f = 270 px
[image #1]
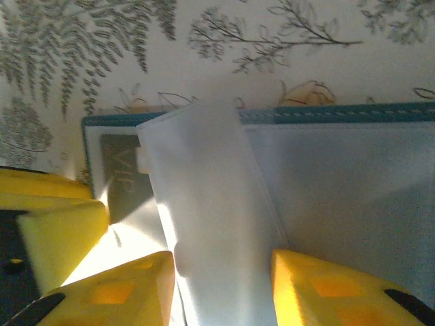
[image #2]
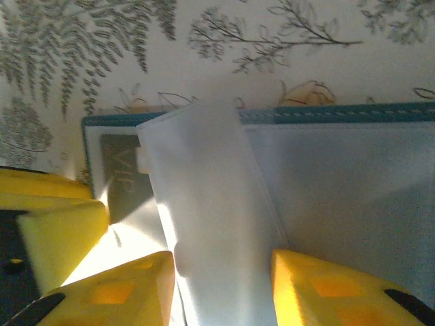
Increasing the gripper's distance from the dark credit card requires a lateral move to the right.
